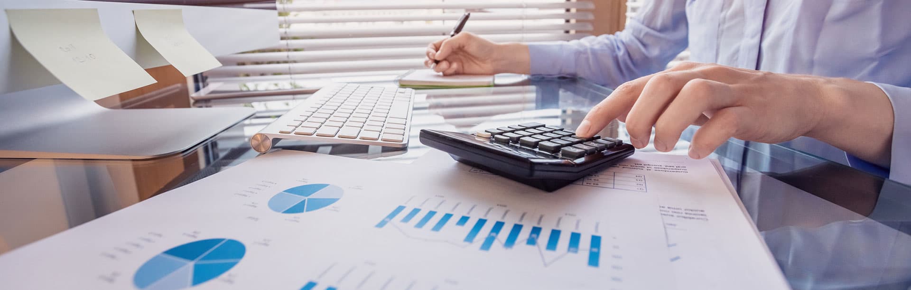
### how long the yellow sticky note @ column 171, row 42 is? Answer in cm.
Roughly 9.4 centimeters.

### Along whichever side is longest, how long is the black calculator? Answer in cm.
Roughly 15.5 centimeters.

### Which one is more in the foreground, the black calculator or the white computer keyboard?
The black calculator.

